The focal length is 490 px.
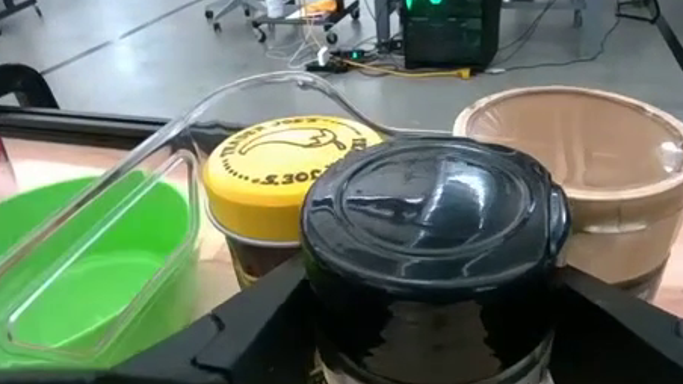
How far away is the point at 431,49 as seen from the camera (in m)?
2.718

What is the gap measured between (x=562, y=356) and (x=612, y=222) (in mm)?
30

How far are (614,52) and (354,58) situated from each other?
153.2 cm

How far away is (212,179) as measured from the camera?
4.76 inches

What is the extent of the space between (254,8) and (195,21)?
1.839 feet

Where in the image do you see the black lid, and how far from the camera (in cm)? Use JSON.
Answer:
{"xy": [330, 356], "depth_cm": 8.7}

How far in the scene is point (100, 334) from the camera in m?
0.177

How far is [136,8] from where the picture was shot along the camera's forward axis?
4.363 metres

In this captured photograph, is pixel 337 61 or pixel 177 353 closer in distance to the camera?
pixel 177 353

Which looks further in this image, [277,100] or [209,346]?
[277,100]

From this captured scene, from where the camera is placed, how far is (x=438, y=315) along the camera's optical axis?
69mm

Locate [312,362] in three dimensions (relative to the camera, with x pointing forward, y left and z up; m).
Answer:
(0.099, 0.006, -0.034)

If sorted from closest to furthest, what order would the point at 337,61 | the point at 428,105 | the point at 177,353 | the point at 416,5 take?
the point at 177,353 < the point at 428,105 < the point at 416,5 < the point at 337,61

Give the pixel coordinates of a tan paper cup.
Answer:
[582, 176]

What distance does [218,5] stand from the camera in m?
3.971

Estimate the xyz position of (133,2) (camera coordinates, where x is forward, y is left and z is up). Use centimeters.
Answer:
(451.7, 183.6, 168.8)

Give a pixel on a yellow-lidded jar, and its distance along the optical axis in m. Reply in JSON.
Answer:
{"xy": [295, 165], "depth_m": 0.122}

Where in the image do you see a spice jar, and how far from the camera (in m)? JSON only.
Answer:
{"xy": [431, 272], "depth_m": 0.070}

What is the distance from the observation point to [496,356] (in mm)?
74

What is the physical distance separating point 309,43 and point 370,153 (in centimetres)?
328.3

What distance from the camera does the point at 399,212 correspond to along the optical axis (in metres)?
0.082
